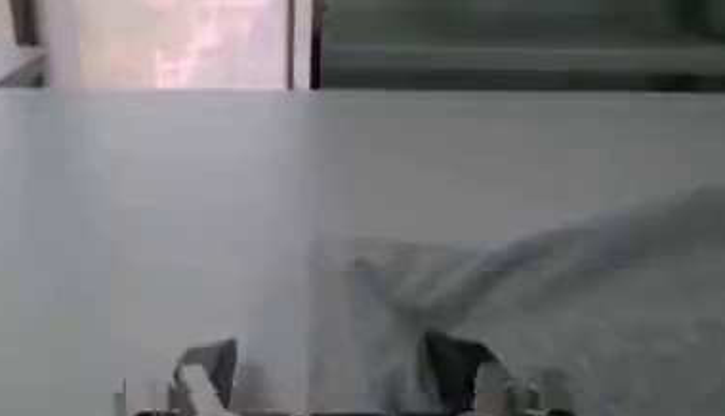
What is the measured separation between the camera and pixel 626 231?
338 millimetres

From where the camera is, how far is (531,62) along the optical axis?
1.186 m

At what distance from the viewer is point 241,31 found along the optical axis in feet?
5.369

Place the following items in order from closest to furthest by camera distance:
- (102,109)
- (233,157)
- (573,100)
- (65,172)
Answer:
(65,172), (233,157), (102,109), (573,100)

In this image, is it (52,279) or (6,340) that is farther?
(52,279)

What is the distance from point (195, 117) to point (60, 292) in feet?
0.872

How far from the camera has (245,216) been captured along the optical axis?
0.345m

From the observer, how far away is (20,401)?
202 millimetres

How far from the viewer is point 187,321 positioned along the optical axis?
9.93 inches

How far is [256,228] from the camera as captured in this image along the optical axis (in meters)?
0.334

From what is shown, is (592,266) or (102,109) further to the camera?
(102,109)

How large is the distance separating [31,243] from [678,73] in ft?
4.075

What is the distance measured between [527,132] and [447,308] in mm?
288

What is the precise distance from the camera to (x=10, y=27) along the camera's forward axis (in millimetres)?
1568

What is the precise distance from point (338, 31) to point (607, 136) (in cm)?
81.2

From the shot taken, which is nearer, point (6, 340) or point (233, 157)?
point (6, 340)

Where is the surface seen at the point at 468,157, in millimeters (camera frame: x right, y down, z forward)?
(73, -36, 456)

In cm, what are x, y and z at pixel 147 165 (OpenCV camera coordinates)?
(-14.3, -2.9, 40.7)

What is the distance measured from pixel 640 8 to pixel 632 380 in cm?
156.4

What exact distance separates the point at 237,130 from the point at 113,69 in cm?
133.6

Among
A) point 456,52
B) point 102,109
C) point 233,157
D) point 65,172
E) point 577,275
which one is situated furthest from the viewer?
point 456,52

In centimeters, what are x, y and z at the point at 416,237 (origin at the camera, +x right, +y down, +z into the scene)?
(2.7, 1.5, 33.3)

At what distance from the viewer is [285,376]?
0.213m
